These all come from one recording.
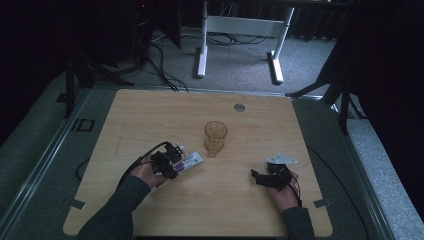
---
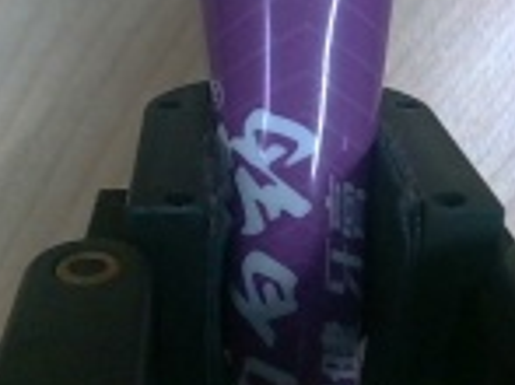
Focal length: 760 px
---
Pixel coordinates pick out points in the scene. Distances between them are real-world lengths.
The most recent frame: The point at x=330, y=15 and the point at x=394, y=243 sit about 26 mm from each other.
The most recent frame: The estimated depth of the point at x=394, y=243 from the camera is 83 mm.
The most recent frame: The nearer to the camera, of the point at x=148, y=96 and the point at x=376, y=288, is the point at x=376, y=288.
